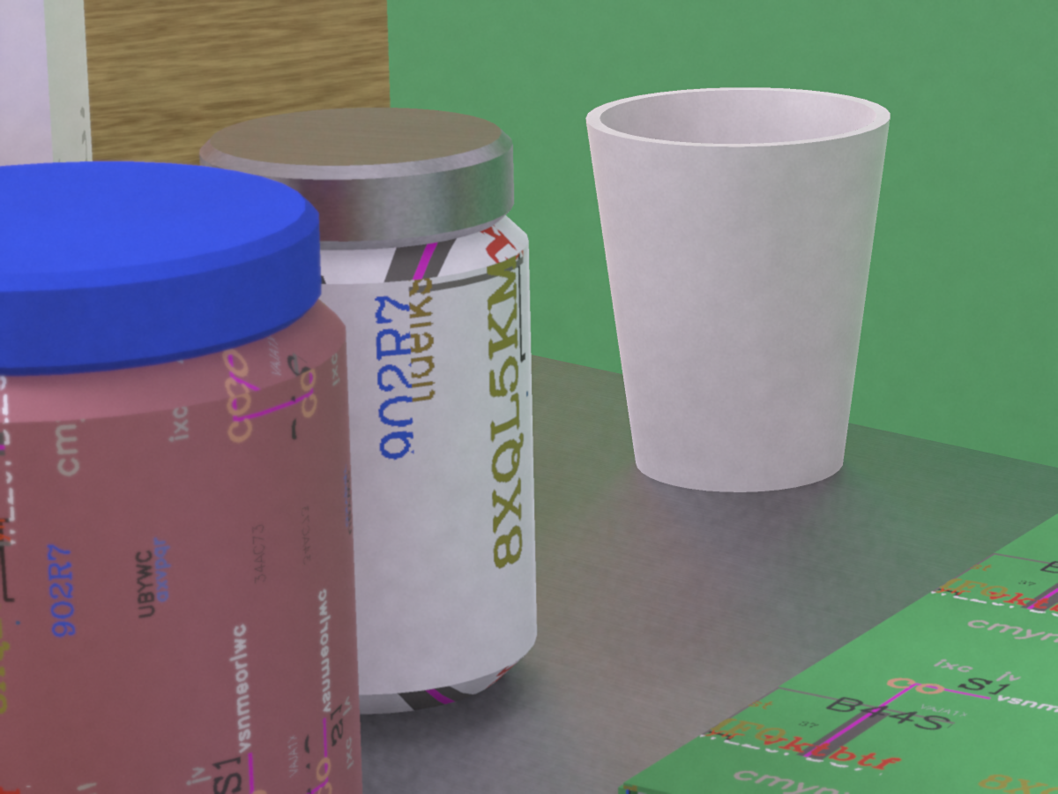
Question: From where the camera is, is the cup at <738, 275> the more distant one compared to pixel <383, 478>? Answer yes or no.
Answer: yes

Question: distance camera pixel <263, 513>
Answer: 50.5 centimetres

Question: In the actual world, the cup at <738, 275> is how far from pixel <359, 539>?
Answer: 15.1 centimetres

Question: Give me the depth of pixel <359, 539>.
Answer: 61.7 centimetres

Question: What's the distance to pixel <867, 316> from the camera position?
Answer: 124.0 centimetres

